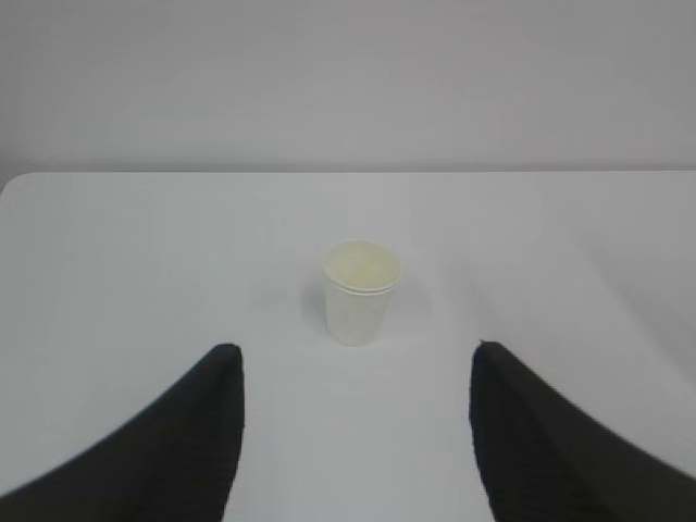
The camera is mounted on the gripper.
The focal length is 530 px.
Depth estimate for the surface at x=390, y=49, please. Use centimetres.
I'd estimate 66.9 cm.
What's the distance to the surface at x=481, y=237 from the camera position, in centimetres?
Somewhere near 68.0 cm.
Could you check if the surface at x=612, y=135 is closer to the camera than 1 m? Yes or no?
Yes.
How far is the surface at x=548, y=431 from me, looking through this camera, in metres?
0.083 m or so.
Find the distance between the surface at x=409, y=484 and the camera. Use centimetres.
Roughly 42.6 cm.
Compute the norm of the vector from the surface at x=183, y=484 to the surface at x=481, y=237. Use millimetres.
approx 629 mm
